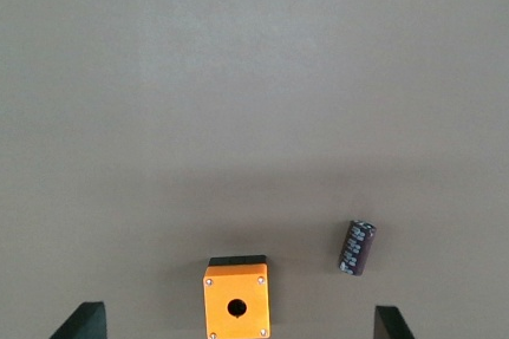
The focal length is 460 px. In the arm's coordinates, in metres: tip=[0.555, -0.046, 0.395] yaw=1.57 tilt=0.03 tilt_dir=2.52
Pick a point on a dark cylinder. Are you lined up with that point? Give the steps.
Dark cylinder: pixel (359, 238)
Going straight down, the gripper lands at: (257, 169)
Gap right in the picture ≈ 0.121 m
Gap up in the picture ≈ -0.081 m
Picture right, in the arm's axes = (cos(yaw), sin(yaw)) = (cos(1.57), sin(1.57)) = (0.001, 1.000)
Picture up, in the arm's axes = (-sin(yaw), cos(yaw)) = (-1.000, 0.001)
Move = gap right · picture right + gap up · picture up = 0.121 · (0.001, 1.000) + (-0.081) · (-1.000, 0.001) = (0.081, 0.121) m
New position = tip + move = (0.555, -0.046) + (0.081, 0.121) = (0.636, 0.075) m
Length of the move = √(0.081² + 0.121²) = 0.146 m
Lined up (within 0.02 m)? 0.146 ≥ 0.02, so no
